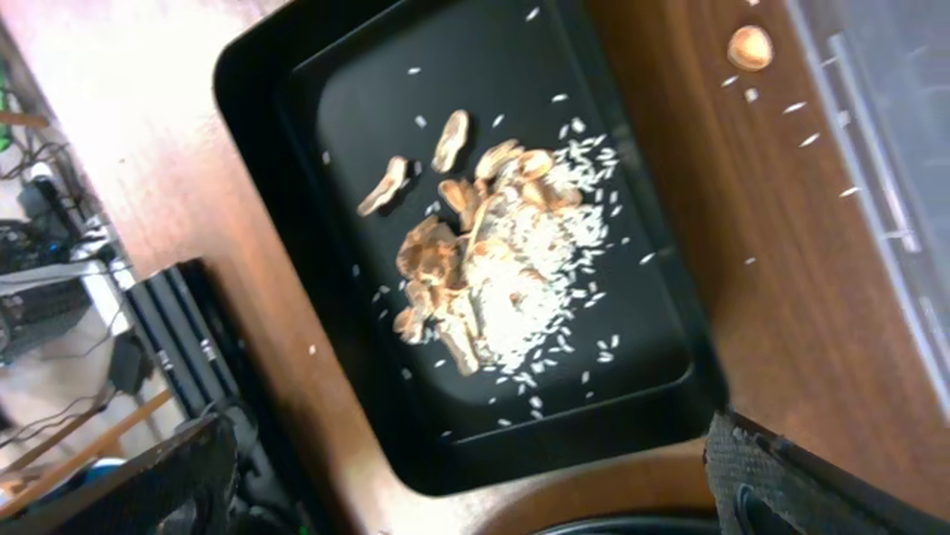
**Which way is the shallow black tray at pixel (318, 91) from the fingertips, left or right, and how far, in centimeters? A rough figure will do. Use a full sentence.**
Taken left-right from the claw, the shallow black tray is located 9 cm left.

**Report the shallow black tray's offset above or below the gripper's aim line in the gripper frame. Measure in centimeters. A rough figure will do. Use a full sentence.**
Seen from the wrist camera, the shallow black tray sits off the gripper axis vertically, at 4 cm up.

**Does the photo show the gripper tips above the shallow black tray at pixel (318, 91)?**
No.

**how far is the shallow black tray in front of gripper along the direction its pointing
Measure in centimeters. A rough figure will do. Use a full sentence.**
The forward distance from the fingertips along the approach axis to the shallow black tray is 22 cm.

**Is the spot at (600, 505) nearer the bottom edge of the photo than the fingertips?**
Yes.

